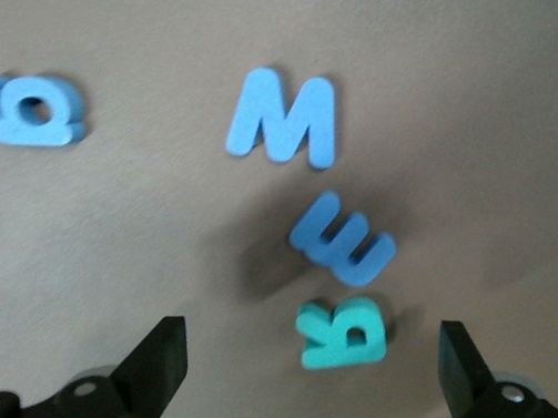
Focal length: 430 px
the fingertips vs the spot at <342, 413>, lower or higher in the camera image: higher
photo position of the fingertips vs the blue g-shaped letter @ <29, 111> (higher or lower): lower
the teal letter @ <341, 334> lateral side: right
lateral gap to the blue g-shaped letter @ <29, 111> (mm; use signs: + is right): -99
